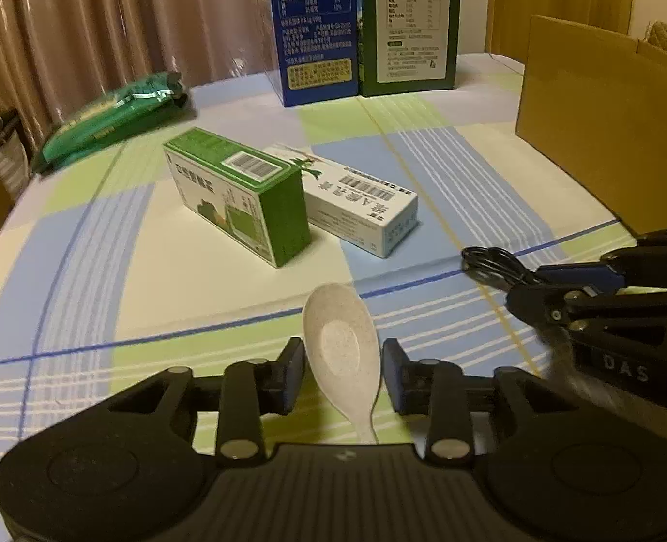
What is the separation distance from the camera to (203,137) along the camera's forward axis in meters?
0.224

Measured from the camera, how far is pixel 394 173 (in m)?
0.275

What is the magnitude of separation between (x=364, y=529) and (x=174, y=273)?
0.207 meters

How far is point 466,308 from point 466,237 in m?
0.058

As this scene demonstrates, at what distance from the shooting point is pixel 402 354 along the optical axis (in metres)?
0.124

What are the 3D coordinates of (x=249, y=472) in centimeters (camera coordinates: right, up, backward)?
(-1.5, -3.6, -5.6)

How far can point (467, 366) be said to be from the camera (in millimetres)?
162

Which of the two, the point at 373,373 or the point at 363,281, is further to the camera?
the point at 363,281

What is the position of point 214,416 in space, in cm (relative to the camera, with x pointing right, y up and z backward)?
(-5.5, -6.7, -15.0)

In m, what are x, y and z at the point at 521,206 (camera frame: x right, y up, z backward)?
(0.139, 0.047, -0.240)

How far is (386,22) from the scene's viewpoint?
32.7 centimetres

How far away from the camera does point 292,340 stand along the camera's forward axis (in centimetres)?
14.6

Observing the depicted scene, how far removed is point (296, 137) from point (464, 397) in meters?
0.302

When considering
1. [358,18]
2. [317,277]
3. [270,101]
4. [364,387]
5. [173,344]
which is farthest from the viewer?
[270,101]

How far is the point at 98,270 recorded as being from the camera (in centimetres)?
22.4

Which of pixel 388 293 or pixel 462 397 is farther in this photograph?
pixel 388 293

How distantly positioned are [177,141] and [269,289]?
12.7cm

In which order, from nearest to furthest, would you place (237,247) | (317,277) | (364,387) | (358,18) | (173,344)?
(364,387) → (173,344) → (317,277) → (237,247) → (358,18)

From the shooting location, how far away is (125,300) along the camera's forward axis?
204mm

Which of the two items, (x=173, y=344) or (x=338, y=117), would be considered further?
(x=338, y=117)

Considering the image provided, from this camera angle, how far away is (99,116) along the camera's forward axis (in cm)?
34.1

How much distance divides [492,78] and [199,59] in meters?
1.077

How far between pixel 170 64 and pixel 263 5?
3.092ft
